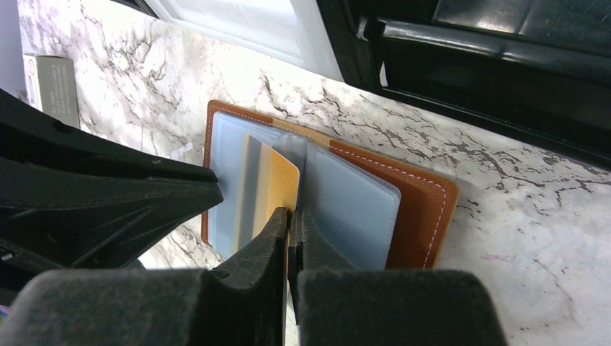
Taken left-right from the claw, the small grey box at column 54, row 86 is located 27.6 centimeters to the left.
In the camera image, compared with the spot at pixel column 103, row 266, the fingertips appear higher.
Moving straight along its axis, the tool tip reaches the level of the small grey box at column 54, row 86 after 22.1 centimeters.
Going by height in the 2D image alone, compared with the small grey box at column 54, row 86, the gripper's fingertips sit lower.
